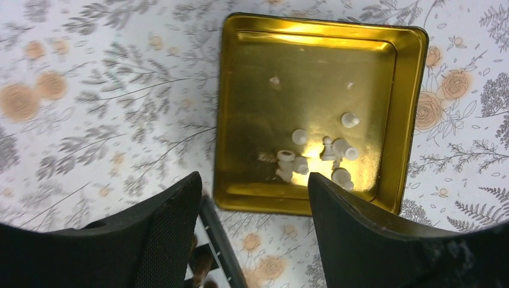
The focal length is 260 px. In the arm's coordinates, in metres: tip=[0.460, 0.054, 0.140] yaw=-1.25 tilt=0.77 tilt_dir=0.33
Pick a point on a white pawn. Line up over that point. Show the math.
White pawn: at (329, 156)
Spot straight below the gripper: (258, 151)
Offset right in the image ≈ 0.073 m
Offset up in the image ≈ -0.004 m
Image right, in the arm's axes = (cos(yaw), sin(yaw)) = (cos(-1.25), sin(-1.25)) = (0.315, -0.949)
Image up, in the arm's axes = (-sin(yaw), cos(yaw)) = (0.949, 0.315)
Move = offset right × image right + offset up × image up = 0.073 × (0.315, -0.949) + (-0.004) × (0.949, 0.315) = (0.019, -0.071) m
Target = tip + move = (0.460, 0.054) + (0.019, -0.071) = (0.479, -0.017) m
Distance to move = √(0.019² + (-0.071)²) = 0.073 m
Lined up to begin with (within 0.02 m)? 0.073 ≥ 0.02, so no
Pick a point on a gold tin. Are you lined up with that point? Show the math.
Gold tin: at (310, 70)
Spot straight below the gripper: (258, 151)
Offset right in the image ≈ 0.052 m
Offset up in the image ≈ 0.083 m
Image right, in the arm's axes = (cos(yaw), sin(yaw)) = (cos(-1.25), sin(-1.25)) = (0.315, -0.949)
Image up, in the arm's axes = (-sin(yaw), cos(yaw)) = (0.949, 0.315)
Move = offset right × image right + offset up × image up = 0.052 × (0.315, -0.949) + 0.083 × (0.949, 0.315) = (0.095, -0.023) m
Target = tip + move = (0.460, 0.054) + (0.095, -0.023) = (0.555, 0.031) m
Distance to move = √(0.095² + (-0.023)²) = 0.098 m
Lined up (within 0.02 m)? 0.098 ≥ 0.02, so no
